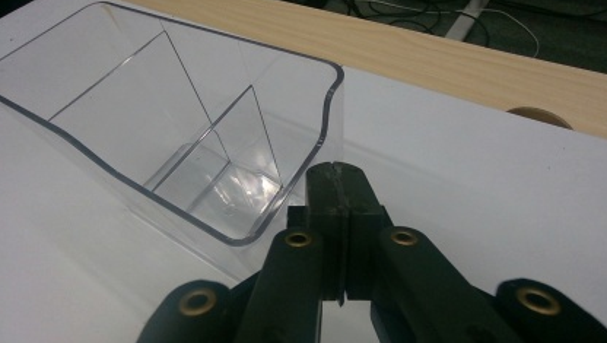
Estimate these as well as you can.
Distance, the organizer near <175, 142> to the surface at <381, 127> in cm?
14.1 cm
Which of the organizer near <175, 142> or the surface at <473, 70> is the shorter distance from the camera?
the organizer near <175, 142>
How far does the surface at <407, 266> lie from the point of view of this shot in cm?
6.2 cm
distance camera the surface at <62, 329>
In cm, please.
16.1 cm
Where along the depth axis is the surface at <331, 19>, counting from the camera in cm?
32.8 cm
